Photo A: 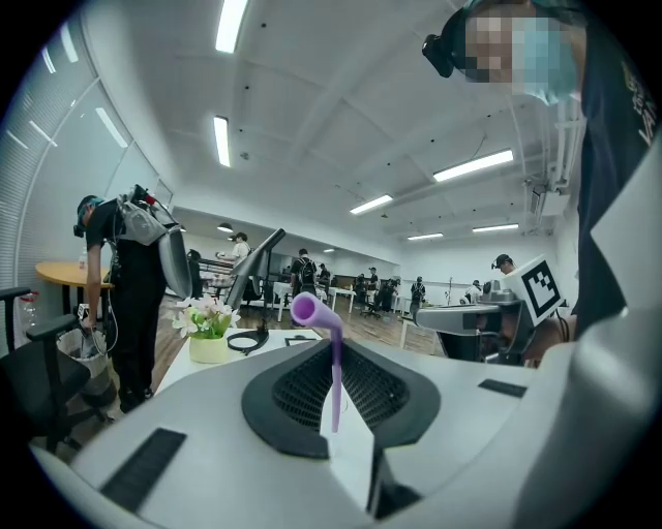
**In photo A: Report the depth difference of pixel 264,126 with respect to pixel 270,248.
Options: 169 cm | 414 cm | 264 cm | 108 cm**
169 cm

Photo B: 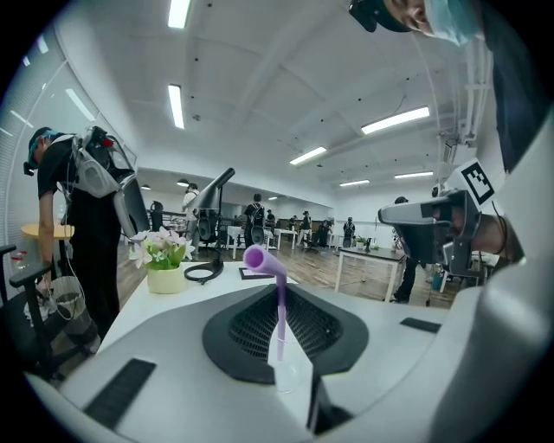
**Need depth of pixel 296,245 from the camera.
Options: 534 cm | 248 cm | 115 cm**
534 cm

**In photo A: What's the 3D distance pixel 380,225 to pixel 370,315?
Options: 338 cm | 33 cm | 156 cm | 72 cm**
338 cm

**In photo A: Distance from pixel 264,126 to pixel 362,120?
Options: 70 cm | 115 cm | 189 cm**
189 cm

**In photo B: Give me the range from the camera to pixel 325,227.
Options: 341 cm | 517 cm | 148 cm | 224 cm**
517 cm

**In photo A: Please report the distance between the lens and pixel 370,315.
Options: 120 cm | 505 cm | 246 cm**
505 cm

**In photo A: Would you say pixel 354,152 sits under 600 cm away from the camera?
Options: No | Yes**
Yes

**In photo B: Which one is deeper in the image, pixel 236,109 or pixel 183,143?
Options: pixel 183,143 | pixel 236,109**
pixel 183,143

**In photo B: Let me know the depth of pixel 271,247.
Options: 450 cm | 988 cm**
450 cm

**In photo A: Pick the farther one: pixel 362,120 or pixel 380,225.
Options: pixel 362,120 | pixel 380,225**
pixel 380,225

